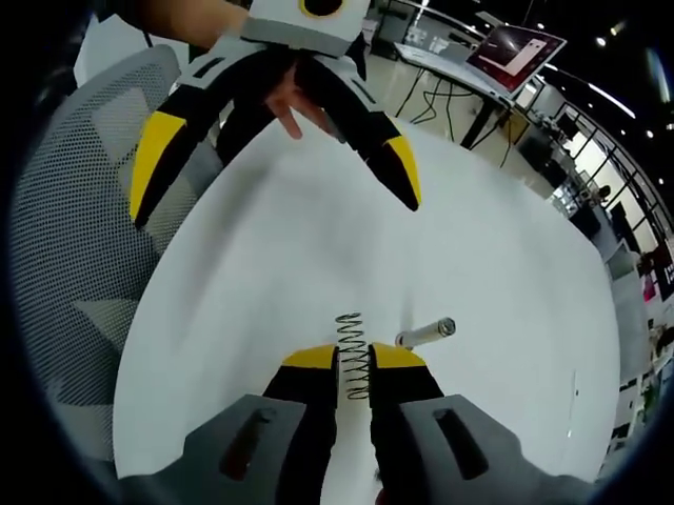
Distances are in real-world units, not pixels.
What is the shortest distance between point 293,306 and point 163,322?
0.110 m

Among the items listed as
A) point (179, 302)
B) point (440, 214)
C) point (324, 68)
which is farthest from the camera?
point (440, 214)

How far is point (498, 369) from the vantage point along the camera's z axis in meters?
0.163

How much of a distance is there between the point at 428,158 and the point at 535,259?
0.825ft

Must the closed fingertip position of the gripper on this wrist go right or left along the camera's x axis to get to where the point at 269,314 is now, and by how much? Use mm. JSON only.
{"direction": "left", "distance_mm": 60}

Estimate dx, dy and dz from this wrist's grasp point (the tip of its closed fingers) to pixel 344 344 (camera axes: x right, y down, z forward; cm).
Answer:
(-0.5, 0.8, 2.8)

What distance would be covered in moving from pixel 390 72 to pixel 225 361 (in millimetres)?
4161

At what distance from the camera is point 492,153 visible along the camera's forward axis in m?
2.647

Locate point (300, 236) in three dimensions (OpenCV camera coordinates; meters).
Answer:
(-0.040, -0.012, 0.195)

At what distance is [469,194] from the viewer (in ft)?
1.000

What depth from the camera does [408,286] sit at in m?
0.192

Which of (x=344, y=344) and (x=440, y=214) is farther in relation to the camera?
(x=440, y=214)

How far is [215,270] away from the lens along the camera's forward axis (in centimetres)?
15.9

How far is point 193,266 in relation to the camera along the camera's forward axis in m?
0.155

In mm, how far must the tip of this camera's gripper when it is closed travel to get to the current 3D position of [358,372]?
34

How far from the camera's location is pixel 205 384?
0.112 meters

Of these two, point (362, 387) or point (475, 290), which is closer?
point (362, 387)

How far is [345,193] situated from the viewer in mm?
236

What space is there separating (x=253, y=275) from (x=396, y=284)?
121 millimetres

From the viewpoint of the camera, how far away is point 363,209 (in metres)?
0.229

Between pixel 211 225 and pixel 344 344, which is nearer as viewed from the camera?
pixel 344 344

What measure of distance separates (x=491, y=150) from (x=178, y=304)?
383.3cm

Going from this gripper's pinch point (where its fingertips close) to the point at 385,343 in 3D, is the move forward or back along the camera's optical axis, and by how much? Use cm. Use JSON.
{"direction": "forward", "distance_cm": 3.5}

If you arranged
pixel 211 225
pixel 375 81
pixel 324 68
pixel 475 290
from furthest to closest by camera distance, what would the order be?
pixel 375 81
pixel 475 290
pixel 211 225
pixel 324 68

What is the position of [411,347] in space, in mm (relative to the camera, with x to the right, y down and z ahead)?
(52, 78, 159)

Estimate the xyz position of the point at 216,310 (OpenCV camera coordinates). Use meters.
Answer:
(-0.097, 0.046, 0.143)

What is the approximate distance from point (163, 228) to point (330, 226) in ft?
0.563
